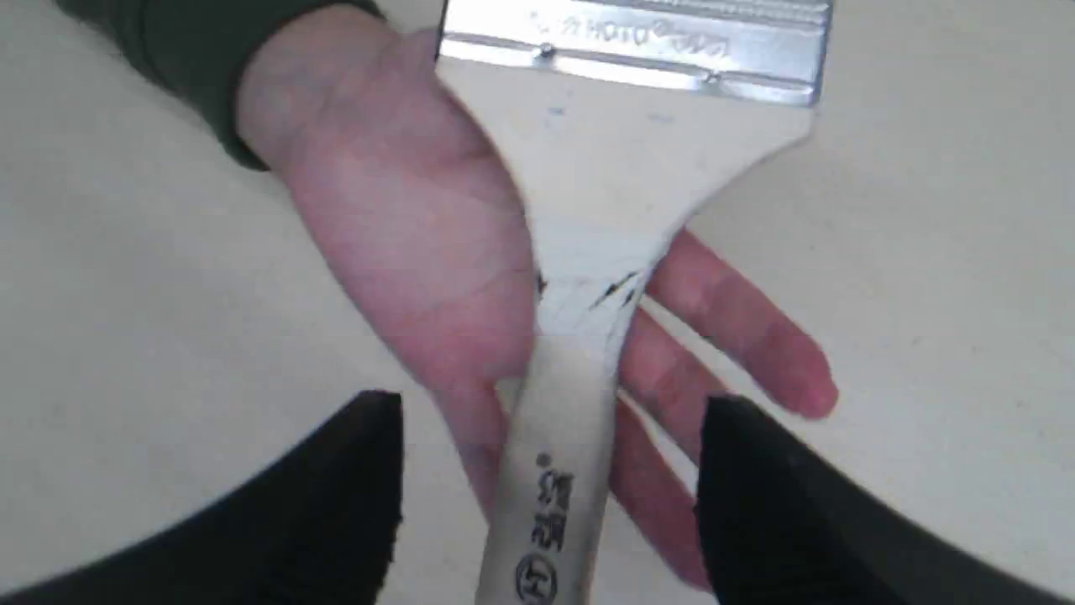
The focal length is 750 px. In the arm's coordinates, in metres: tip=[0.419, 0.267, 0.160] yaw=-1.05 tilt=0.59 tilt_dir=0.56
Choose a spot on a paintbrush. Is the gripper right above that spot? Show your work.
Paintbrush: at (589, 209)
Going straight down, the gripper lands at: (551, 448)
Offset right in the image ≈ 0.006 m
Offset up in the image ≈ 0.044 m
Image right, in the arm's axes = (cos(yaw), sin(yaw)) = (cos(-1.05), sin(-1.05)) = (0.498, -0.867)
Image up, in the arm's axes = (-sin(yaw), cos(yaw)) = (0.867, 0.498)
Move = offset right × image right + offset up × image up = 0.006 × (0.498, -0.867) + 0.044 × (0.867, 0.498) = (0.041, 0.017) m
New position = tip + move = (0.419, 0.267) + (0.041, 0.017) = (0.460, 0.284) m
Distance to move = √(0.041² + 0.017²) = 0.044 m
Lined up (within 0.02 m)? 0.044 ≥ 0.02, so no
